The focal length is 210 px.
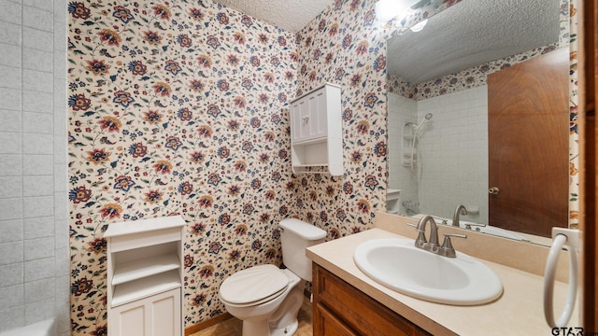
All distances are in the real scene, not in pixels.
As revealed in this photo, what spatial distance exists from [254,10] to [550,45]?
1743 mm

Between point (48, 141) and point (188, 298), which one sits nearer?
point (48, 141)

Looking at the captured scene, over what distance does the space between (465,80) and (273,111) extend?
1342 mm

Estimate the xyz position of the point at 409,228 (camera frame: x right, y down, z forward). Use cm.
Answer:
(59, 32, 112)

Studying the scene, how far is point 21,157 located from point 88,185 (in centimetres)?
29

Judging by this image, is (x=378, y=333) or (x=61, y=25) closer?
(x=378, y=333)

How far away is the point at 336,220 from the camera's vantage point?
5.30 ft

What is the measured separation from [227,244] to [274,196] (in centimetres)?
53

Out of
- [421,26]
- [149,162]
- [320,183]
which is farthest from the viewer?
[320,183]

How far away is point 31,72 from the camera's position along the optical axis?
1.09 metres

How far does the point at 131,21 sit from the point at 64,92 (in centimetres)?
59

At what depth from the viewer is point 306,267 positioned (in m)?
1.51

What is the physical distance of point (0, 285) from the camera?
1.04m

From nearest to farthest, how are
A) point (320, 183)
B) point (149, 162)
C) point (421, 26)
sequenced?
point (421, 26)
point (149, 162)
point (320, 183)

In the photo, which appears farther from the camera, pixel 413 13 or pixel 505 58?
pixel 413 13

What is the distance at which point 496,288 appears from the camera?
2.16 ft

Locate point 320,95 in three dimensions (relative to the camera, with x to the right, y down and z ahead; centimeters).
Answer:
(16, -52, 151)

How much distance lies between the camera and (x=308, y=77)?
6.12 ft

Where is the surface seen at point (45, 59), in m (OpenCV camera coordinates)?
(-1.35, -0.58, 1.12)

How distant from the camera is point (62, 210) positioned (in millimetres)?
1156

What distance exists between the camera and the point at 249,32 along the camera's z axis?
1724mm

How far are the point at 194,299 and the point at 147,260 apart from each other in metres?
0.45

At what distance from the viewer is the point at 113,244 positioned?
44.1 inches
